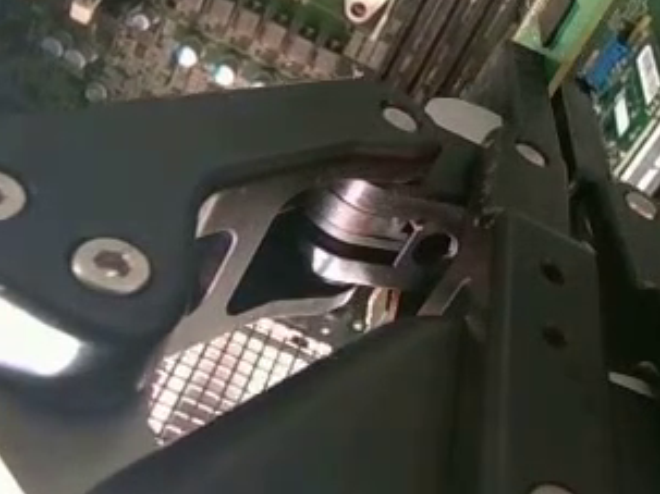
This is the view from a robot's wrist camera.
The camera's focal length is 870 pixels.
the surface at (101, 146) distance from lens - 3.6 inches
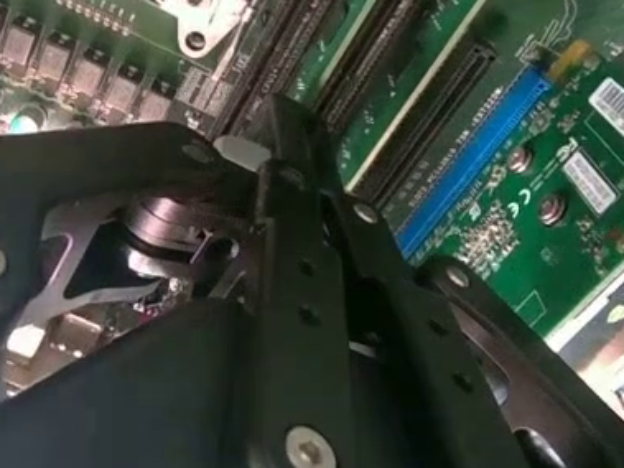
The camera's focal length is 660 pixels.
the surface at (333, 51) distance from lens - 6.7 inches
